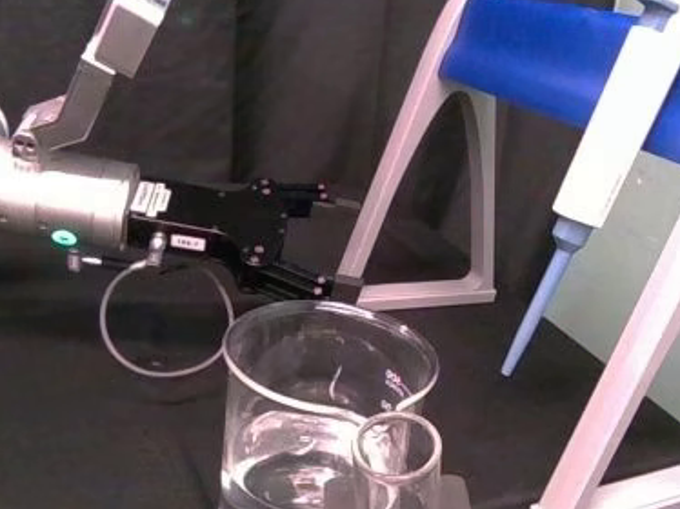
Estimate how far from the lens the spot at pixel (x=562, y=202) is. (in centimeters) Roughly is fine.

38

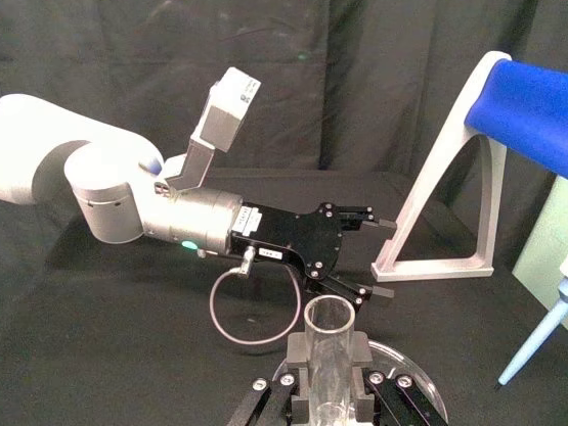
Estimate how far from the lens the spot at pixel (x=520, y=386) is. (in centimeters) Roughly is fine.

38

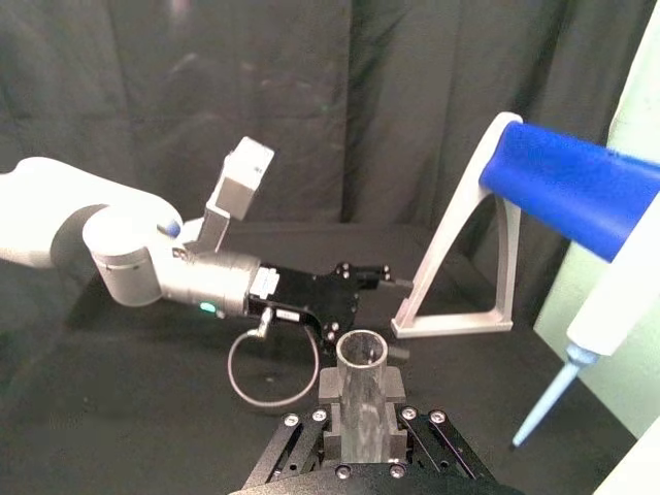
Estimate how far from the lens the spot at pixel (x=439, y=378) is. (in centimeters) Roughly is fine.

46

